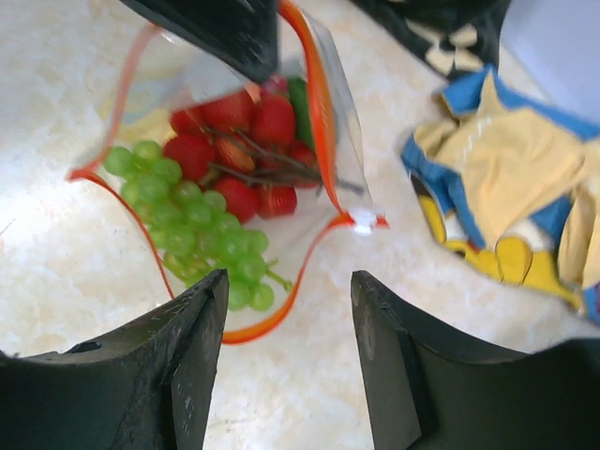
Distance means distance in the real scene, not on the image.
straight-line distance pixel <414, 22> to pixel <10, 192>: 50.0 cm
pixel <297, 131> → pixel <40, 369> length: 26.6 cm
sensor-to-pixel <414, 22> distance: 48.0 cm
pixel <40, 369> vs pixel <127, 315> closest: Pixel <40, 369>
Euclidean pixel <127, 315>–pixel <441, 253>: 33.9 cm
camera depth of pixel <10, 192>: 32.6 cm
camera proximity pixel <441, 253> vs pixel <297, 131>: Pixel <297, 131>
